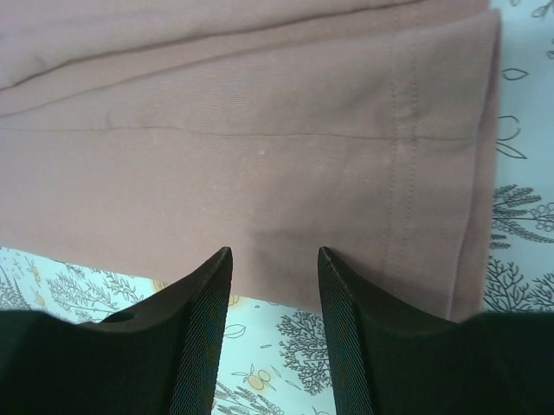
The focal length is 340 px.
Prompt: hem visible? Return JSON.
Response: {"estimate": true}

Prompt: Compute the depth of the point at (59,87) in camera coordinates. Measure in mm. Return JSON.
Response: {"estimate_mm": 207}

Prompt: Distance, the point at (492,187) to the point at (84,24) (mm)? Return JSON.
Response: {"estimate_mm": 203}

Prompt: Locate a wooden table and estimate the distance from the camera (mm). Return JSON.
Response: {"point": null, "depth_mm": null}

